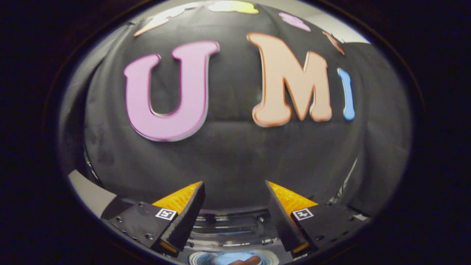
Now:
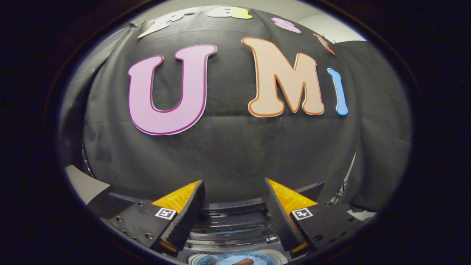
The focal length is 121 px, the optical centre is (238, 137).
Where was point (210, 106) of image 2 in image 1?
[212, 112]
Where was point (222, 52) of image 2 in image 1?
[225, 50]
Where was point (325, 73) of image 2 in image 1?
[335, 74]
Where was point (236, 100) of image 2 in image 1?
[240, 105]
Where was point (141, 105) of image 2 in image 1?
[139, 109]
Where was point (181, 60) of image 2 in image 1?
[179, 59]
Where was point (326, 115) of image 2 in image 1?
[333, 120]
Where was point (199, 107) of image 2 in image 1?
[200, 112]
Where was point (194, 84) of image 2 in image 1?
[194, 87]
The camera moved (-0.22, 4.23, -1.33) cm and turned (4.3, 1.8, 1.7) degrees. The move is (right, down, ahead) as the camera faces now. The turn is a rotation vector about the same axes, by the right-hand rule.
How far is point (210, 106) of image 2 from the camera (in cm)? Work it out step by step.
In image 1: (212, 112)
Lens distortion: too large to triangulate
Depth ≈ 28.9 cm
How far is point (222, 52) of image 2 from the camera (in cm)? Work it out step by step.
In image 1: (225, 50)
Lens distortion: too large to triangulate
Depth ≈ 26.0 cm
